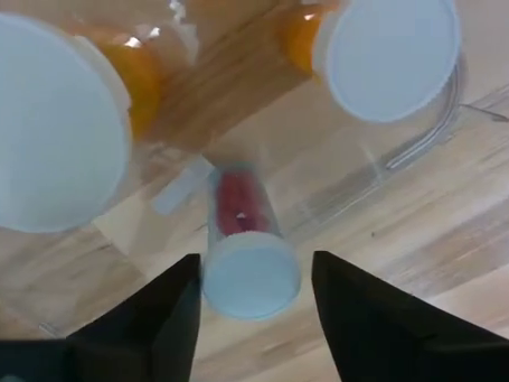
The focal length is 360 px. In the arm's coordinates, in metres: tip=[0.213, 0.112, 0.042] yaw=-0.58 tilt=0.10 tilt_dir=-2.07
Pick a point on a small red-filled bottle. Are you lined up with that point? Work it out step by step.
Small red-filled bottle: pixel (243, 245)
Where the gripper would land: (254, 268)
Error right in the picture ≈ -0.005 m
Error up in the picture ≈ 0.016 m
Picture right, in the arm's axes = (cos(yaw), sin(yaw)) = (cos(-0.58), sin(-0.58)) = (0.836, -0.548)
Picture up, in the arm's axes = (-sin(yaw), cos(yaw)) = (0.548, 0.836)
Move = error right × picture right + error up × picture up = -0.005 × (0.836, -0.548) + 0.016 × (0.548, 0.836) = (0.005, 0.016) m
New position = tip + move = (0.213, 0.112) + (0.005, 0.016) = (0.218, 0.128) m
Length of the move = √(0.005² + 0.016²) = 0.017 m
Lined up (within 0.02 m)? 0.017 < 0.02, so yes
